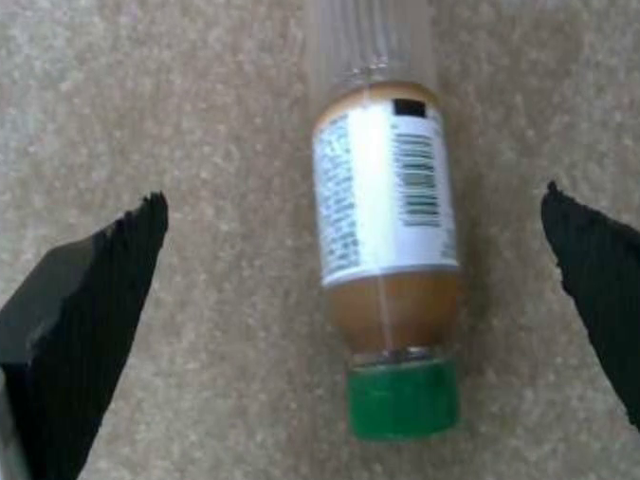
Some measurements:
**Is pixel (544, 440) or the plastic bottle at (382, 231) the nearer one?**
plastic bottle at (382, 231)

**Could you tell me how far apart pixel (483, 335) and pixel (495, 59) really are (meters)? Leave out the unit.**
0.099

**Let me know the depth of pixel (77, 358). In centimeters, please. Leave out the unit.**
8.4

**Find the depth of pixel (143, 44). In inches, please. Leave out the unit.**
9.0

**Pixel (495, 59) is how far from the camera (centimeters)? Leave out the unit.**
21.9

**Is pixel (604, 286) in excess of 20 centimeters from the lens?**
No

